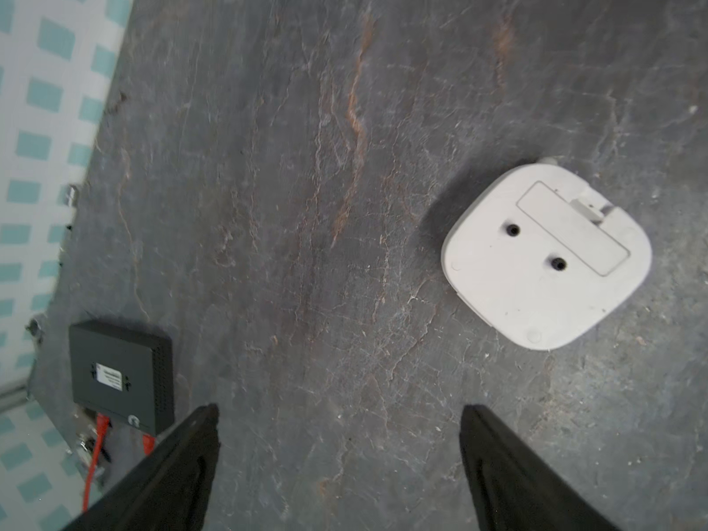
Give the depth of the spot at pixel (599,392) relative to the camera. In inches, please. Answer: 8.3
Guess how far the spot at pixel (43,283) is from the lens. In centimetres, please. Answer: 42.6
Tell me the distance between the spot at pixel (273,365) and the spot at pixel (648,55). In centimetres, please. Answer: 34.7
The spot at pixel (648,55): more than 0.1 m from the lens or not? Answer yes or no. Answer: yes
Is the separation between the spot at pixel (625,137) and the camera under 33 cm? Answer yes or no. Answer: yes
